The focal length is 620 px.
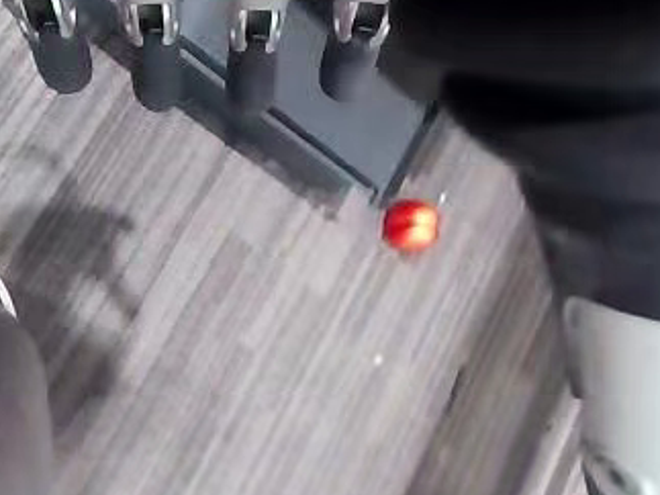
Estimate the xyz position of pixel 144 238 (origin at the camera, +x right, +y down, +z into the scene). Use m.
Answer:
(-0.177, -0.009, 0.575)

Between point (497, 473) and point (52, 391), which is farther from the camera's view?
point (497, 473)

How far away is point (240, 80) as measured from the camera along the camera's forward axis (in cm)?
17.5

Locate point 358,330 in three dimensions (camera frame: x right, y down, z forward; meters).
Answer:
(0.030, 0.089, 0.686)

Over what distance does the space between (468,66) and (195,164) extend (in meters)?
0.550

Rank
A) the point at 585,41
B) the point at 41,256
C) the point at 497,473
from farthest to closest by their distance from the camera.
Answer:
the point at 497,473, the point at 41,256, the point at 585,41

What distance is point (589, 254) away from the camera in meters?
0.085

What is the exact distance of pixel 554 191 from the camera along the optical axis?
0.259ft

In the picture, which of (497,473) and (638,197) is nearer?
(638,197)

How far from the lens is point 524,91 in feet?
0.235

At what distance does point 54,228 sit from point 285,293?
9.48 inches

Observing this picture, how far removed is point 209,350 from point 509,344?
0.374 m

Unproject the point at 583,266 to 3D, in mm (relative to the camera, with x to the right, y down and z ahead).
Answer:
(32, 2, 87)

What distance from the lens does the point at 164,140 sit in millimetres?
584

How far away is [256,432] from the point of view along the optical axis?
2.072ft

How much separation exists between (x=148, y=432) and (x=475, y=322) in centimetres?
39.5

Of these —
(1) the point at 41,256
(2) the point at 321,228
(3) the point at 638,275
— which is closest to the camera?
(3) the point at 638,275

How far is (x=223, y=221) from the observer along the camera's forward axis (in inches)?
24.17

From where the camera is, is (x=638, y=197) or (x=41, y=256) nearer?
(x=638, y=197)

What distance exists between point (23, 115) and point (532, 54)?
55.0 cm

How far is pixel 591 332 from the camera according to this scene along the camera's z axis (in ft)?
0.317

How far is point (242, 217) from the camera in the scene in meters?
0.623

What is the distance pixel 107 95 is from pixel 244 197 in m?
0.166
